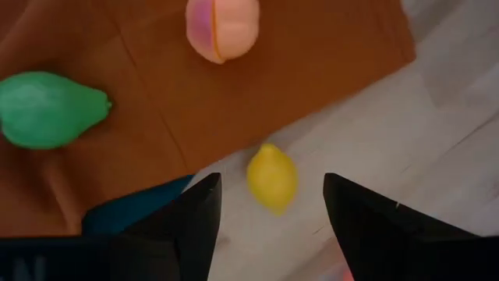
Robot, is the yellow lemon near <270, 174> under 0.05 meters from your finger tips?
no
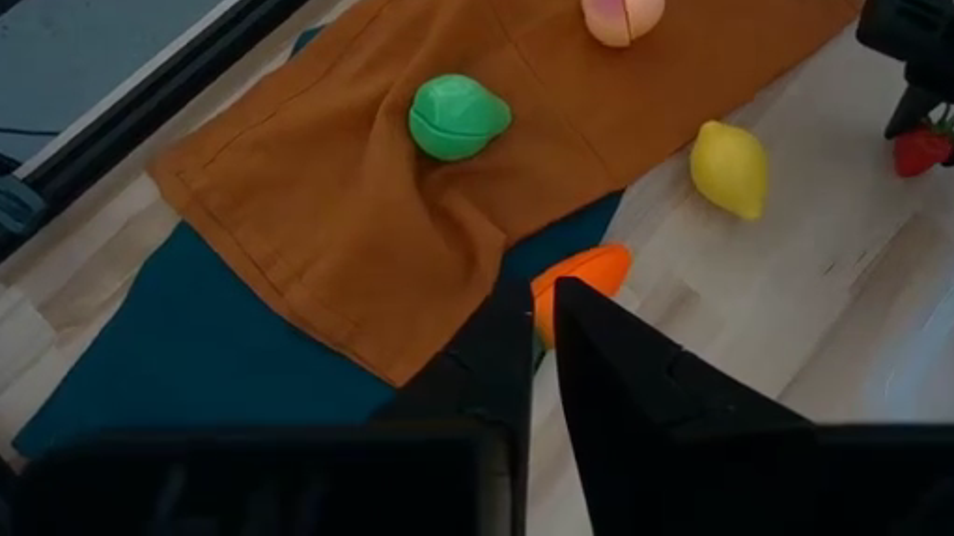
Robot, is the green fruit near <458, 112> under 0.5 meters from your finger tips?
yes
